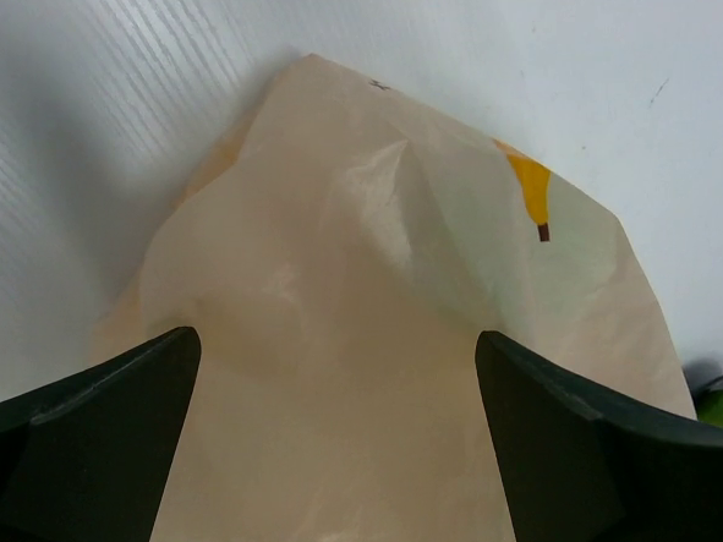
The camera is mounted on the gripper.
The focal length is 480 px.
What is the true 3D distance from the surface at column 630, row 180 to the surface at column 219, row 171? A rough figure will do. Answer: 25 cm
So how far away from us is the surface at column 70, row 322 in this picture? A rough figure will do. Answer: 17 cm
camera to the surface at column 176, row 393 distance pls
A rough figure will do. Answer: 13 cm
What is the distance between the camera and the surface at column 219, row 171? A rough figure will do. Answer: 17 cm
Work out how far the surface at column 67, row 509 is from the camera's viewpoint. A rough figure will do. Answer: 8 cm
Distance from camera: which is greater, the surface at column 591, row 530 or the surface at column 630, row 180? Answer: the surface at column 630, row 180
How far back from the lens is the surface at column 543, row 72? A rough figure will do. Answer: 23 cm
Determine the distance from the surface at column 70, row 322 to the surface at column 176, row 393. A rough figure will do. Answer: 7 cm
